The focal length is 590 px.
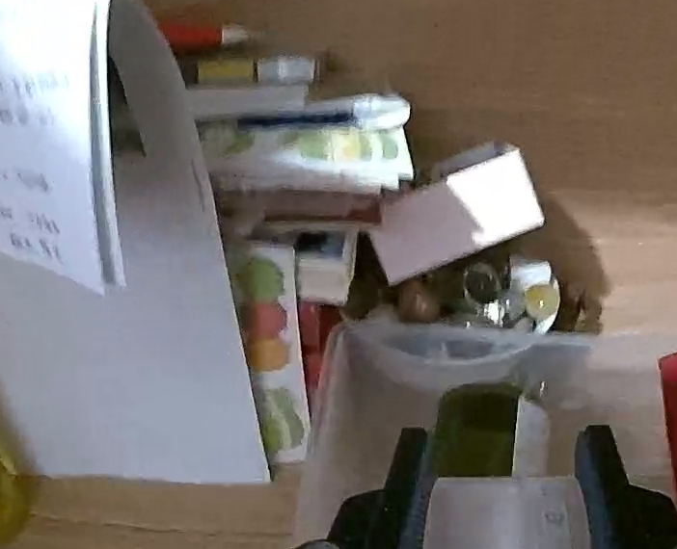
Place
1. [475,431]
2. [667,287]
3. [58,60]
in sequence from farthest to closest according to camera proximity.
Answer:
[667,287] > [475,431] > [58,60]

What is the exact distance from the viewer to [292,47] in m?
0.264

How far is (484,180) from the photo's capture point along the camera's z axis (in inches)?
9.08

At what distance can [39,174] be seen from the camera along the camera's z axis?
0.118m

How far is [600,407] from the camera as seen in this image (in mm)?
231

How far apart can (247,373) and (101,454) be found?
8.9cm

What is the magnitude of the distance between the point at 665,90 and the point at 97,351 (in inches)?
11.50

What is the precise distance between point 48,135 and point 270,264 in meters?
0.106

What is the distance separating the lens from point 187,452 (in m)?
0.239

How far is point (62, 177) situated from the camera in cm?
11.6

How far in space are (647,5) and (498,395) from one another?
20.7cm

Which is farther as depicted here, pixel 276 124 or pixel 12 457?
pixel 12 457

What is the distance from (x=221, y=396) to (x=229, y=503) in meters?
0.055

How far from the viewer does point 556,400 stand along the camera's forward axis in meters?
0.230

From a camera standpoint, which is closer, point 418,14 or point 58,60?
point 58,60

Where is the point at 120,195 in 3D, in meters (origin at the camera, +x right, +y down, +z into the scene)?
(-0.066, -0.023, 0.167)

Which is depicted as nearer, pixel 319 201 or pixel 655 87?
pixel 319 201

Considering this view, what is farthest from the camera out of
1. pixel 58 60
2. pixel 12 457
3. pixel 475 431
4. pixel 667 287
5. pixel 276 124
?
pixel 667 287

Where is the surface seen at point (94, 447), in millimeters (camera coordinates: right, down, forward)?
(-112, 72, 239)

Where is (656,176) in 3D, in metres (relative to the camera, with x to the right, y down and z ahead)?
(0.175, -0.058, 0.295)

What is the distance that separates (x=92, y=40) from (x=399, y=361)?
0.536 feet

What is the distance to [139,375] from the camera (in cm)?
21.4

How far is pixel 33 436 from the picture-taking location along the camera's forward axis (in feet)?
0.774
